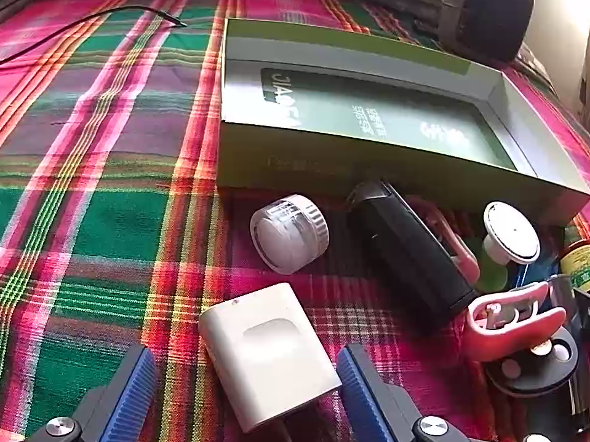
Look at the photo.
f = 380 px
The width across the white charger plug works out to 3.3 centimeters.
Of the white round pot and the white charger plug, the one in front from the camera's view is the white charger plug.
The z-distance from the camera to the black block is 13.3 centimeters.
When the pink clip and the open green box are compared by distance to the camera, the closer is the pink clip.
